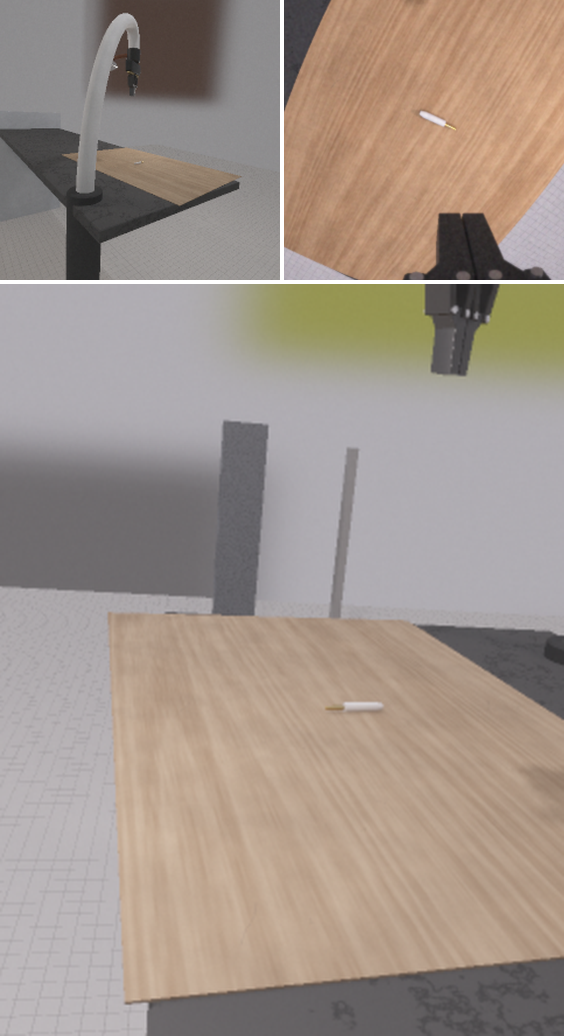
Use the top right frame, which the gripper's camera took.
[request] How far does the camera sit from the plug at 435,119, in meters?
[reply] 0.409 meters, roughly.
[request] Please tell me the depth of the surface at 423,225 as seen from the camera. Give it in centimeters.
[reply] It's 48.7 centimeters away.
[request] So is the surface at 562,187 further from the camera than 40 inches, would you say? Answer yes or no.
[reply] yes
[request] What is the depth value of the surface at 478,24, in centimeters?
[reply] The depth is 37.0 centimeters.
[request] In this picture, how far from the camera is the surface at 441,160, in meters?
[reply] It's about 0.442 meters away.
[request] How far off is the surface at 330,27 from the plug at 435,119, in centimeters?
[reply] Around 18.8 centimeters, point to point.
